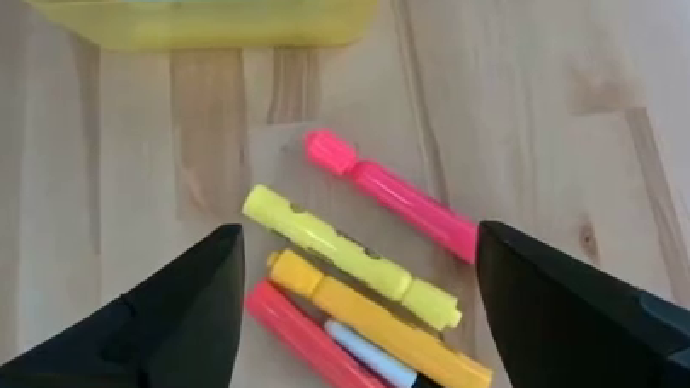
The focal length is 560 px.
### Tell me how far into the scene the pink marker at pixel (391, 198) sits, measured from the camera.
approximately 284 mm

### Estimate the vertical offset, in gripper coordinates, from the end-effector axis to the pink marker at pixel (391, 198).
down: 63 mm

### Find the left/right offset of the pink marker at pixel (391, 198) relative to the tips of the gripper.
right: 26 mm

